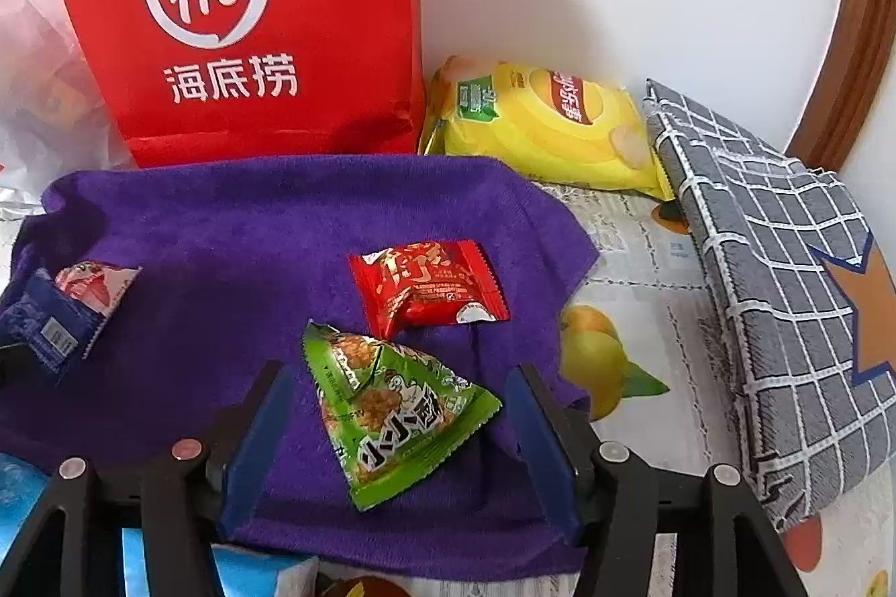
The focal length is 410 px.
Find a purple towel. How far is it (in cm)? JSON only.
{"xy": [258, 236], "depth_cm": 24.6}
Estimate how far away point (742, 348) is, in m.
0.154
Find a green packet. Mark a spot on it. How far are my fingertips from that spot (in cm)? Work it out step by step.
Where the fingertips would meet: at (404, 377), depth ≈ 12.9 cm
Green packet: at (393, 412), depth ≈ 14.4 cm
Forward = object depth − fingertip depth = 14.4 − 12.9 = 1.5 cm
Right of the fingertips ≈ -0.4 cm
Down from the fingertips ≈ 1.8 cm
Distance = √(forward² + right² + down²) = √(1.5² + (-0.4)² + 1.8²) = 2.4 cm
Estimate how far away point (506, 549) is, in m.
0.114
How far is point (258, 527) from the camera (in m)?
0.119
